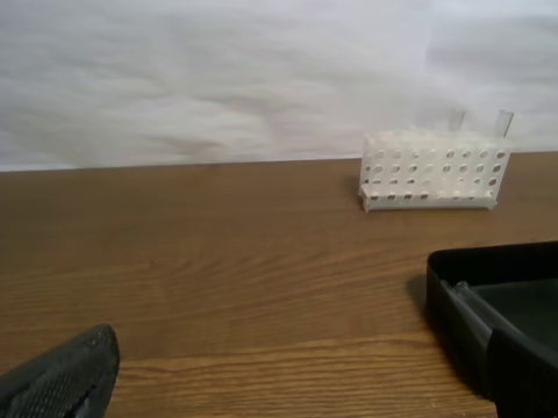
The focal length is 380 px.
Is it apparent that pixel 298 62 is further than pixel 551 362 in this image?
Yes

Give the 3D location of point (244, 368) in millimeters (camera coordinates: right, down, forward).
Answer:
(-26, 124, 292)

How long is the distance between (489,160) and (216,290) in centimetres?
36.7

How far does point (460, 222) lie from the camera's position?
47.0 centimetres

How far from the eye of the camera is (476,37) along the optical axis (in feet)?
1.841

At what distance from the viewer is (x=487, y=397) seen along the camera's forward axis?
261 millimetres

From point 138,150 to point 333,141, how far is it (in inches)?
12.43

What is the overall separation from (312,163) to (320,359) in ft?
1.280

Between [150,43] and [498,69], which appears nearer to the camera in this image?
[150,43]

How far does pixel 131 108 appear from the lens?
0.581 m

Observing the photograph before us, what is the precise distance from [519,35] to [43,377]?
712 millimetres

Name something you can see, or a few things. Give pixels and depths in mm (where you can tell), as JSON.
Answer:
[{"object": "clear tube", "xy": [470, 304]}, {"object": "white wall", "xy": [227, 70], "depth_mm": 562}, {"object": "rack", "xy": [435, 174], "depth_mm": 470}]

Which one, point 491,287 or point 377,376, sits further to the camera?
point 491,287

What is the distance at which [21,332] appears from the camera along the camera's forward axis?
0.330 m

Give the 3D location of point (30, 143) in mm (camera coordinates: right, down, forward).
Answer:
(-382, -101, 598)

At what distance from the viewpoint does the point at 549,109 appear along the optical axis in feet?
2.070

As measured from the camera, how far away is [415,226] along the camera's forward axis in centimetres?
46.0

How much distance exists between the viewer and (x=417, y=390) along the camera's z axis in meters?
0.270
